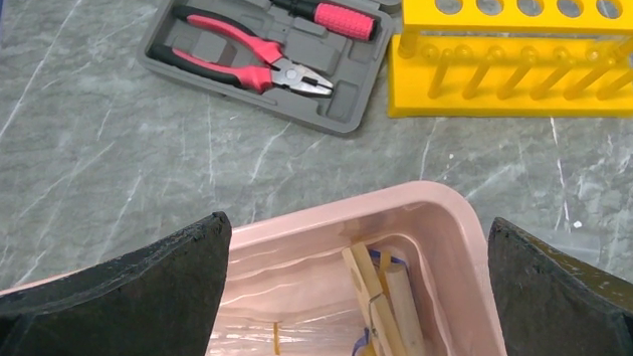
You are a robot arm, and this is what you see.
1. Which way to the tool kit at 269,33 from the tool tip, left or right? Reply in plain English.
With respect to the fingers, the tool kit at 269,33 is located on the left.
